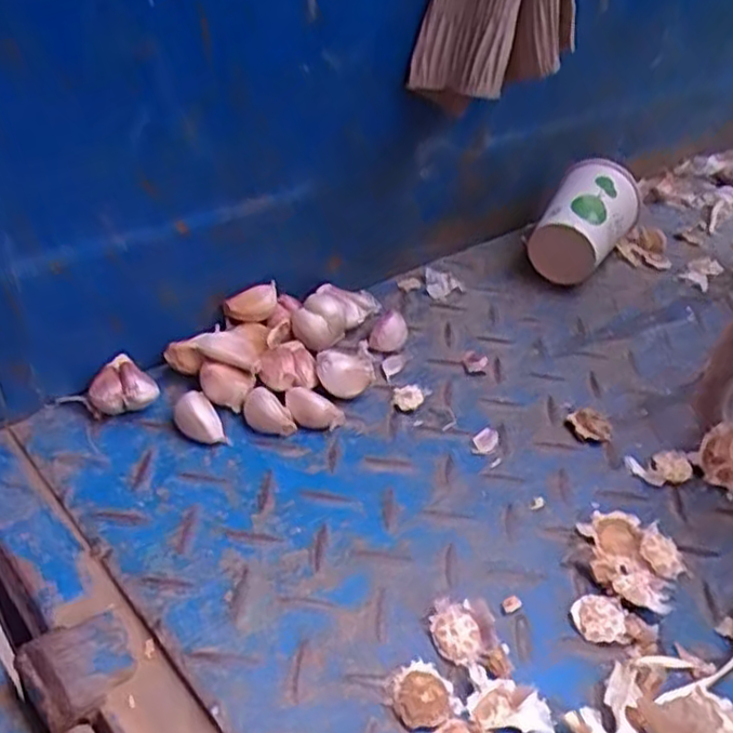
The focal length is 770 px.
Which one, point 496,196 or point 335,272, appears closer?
point 335,272

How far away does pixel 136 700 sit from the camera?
0.301 meters

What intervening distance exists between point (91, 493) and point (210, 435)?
6.6 centimetres

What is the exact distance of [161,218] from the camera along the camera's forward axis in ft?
1.283

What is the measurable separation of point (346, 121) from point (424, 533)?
24.4cm

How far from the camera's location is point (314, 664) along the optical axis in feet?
1.038

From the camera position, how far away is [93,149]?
316 millimetres

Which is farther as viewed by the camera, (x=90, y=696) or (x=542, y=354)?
(x=542, y=354)

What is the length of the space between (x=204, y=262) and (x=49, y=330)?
0.089 m

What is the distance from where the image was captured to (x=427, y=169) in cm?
50.9

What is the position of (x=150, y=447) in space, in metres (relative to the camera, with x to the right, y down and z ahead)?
(-0.112, 0.042, 0.398)

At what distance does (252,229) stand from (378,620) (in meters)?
0.226

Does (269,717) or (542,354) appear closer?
(269,717)

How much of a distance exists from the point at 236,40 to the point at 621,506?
1.024ft

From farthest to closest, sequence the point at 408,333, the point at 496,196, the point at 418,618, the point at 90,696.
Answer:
1. the point at 496,196
2. the point at 408,333
3. the point at 418,618
4. the point at 90,696

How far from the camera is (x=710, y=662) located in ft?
1.112

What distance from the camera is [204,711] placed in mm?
301

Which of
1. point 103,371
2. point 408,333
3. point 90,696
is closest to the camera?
point 90,696

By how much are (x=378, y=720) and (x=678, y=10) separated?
0.588 m

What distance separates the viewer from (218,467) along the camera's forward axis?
15.61 inches

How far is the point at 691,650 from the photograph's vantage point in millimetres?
340

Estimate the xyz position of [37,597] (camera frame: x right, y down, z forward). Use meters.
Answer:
(-0.143, 0.100, 0.332)

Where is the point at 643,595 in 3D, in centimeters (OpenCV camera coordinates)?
(12.6, 10.4, 34.8)
